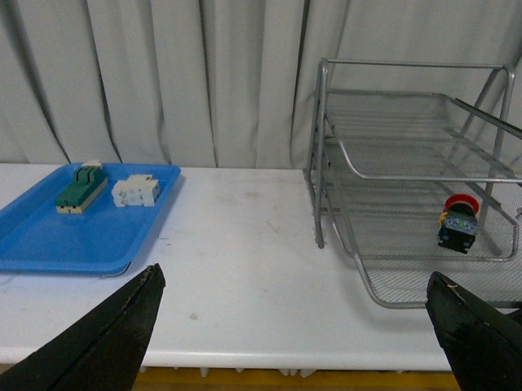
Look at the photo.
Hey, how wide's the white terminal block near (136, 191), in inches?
About 3.5 inches.
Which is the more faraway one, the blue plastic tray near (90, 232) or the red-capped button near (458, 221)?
The blue plastic tray.
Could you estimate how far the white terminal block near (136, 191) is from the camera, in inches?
About 23.8 inches.
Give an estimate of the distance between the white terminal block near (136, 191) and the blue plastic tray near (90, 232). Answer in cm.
About 10.8 centimetres.
